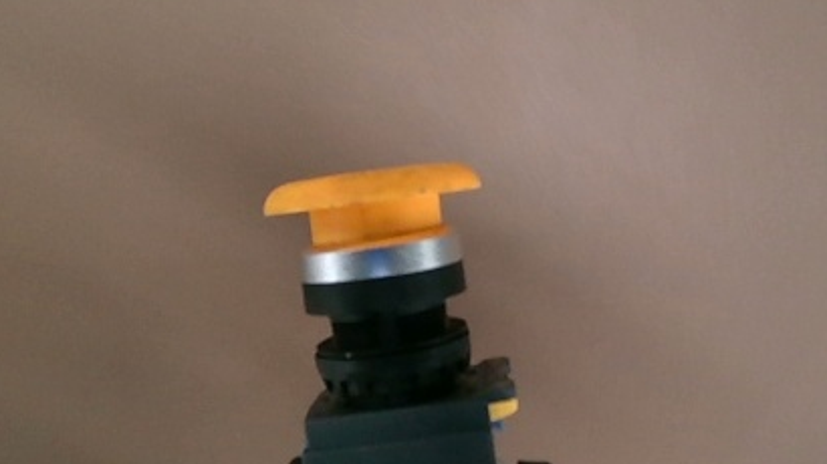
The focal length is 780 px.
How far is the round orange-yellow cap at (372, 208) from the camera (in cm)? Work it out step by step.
True span: about 1.3 cm
Endpoints: (368, 172), (377, 244)
Span in pixels = sqrt((377 - 368)^2 + (244 - 172)^2) = 73 px
Distance = focal length * true span / span in pixels = 780 * 1.3 / 73 = 13.9 cm
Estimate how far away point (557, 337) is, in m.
0.37
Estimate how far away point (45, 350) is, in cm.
37.1
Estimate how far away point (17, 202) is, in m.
0.36
